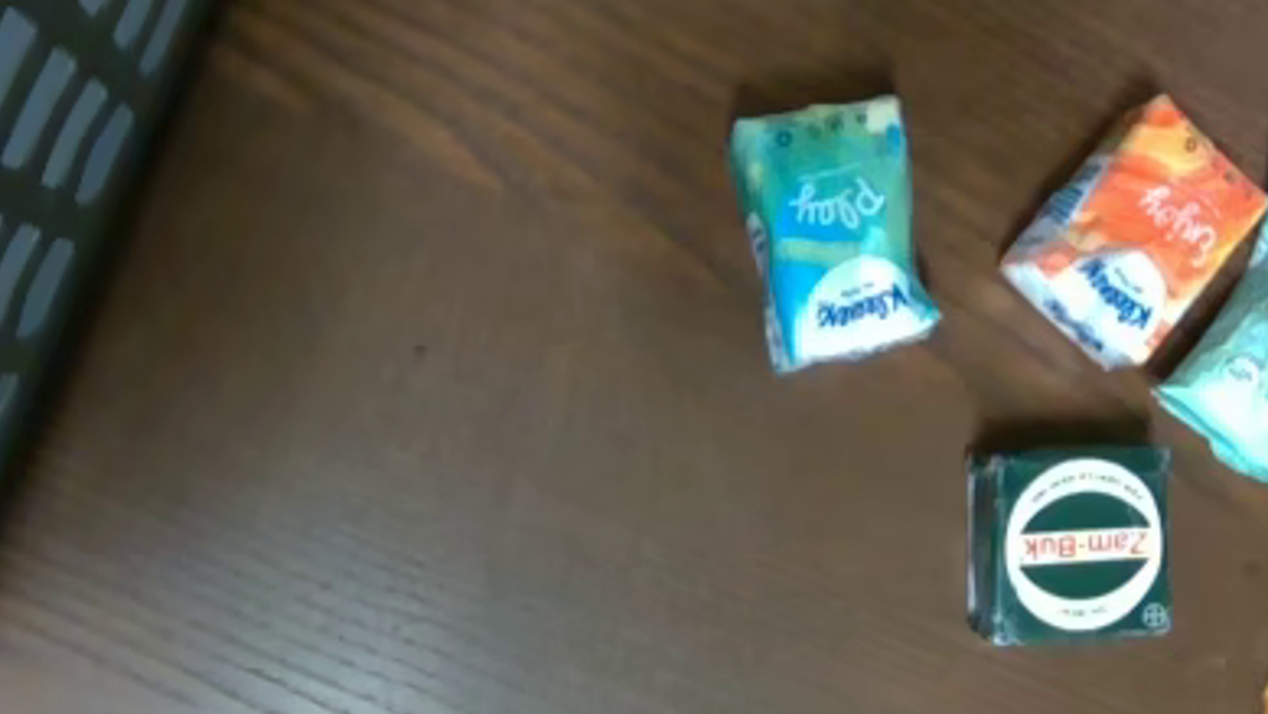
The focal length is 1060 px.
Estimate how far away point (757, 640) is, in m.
0.35
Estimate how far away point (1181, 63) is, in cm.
36.5
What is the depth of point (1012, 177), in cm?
35.7
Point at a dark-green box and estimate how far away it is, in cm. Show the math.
Position in the image: (1064, 503)
Edges: (970, 548), (1165, 540)
Span in the image = √((1165 - 970)² + (548 - 540)²) = 195 px
Real span ≈ 6.5 cm
Depth = focal length × real span / span in the image = 1060 × 6.5 / 195 = 35.3 cm
